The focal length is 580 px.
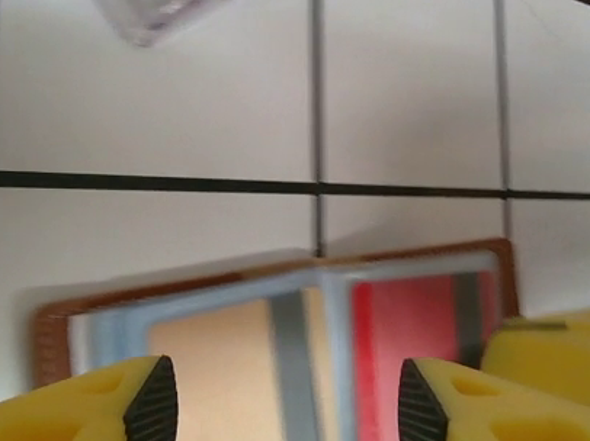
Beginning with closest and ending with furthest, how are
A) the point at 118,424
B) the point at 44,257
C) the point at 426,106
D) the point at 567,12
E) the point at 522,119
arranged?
1. the point at 118,424
2. the point at 44,257
3. the point at 426,106
4. the point at 522,119
5. the point at 567,12

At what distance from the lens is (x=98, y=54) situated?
0.147 meters

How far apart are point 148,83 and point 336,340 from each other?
0.308 ft

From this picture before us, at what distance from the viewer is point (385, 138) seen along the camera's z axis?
206 mm

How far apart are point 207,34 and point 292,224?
0.064 m

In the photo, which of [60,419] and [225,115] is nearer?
[60,419]

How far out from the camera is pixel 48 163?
5.53 inches

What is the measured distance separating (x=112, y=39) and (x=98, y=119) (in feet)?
0.073

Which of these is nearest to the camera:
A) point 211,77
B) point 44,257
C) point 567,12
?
point 44,257

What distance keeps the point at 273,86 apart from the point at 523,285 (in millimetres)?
146

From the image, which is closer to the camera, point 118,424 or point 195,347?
point 118,424

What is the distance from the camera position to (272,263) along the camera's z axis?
179 mm

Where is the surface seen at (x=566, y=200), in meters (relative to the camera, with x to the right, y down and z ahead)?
(0.127, -0.009, 0.272)

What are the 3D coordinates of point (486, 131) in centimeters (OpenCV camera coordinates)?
(7.9, -3.7, 23.8)

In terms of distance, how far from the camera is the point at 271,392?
0.541 ft

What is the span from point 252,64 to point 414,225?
0.281 ft

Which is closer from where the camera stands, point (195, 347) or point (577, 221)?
point (195, 347)

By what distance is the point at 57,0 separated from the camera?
14.1cm

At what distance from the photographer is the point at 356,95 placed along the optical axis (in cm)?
19.8

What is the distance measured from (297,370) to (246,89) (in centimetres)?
8.5

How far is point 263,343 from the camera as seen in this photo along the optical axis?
163 mm

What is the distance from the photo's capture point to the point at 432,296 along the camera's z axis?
193 mm

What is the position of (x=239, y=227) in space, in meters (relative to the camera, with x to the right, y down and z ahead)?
(-0.017, 0.002, 0.172)
